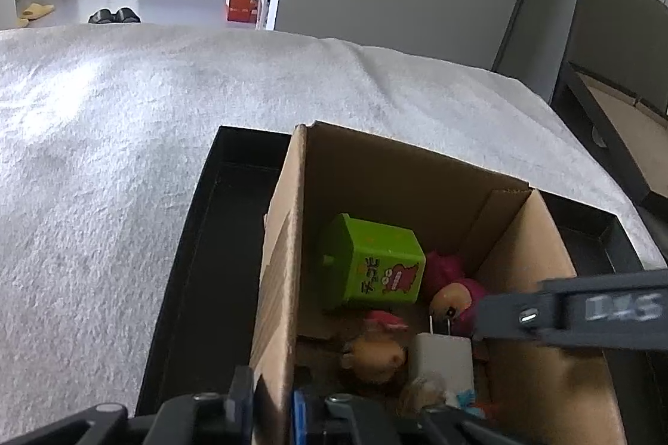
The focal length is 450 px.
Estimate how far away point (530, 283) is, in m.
0.229
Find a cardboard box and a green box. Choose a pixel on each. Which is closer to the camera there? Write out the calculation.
Cardboard box: at (279, 303), depth ~ 15.6 cm
Green box: at (372, 271), depth ~ 23.7 cm
Comparison: 15.6 < 23.7
Closer to the camera: cardboard box
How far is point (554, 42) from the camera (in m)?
1.180
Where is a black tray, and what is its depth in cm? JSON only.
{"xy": [190, 280], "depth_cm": 27.4}
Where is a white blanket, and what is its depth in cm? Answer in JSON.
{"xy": [10, 202], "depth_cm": 30.6}
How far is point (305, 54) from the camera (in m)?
0.598
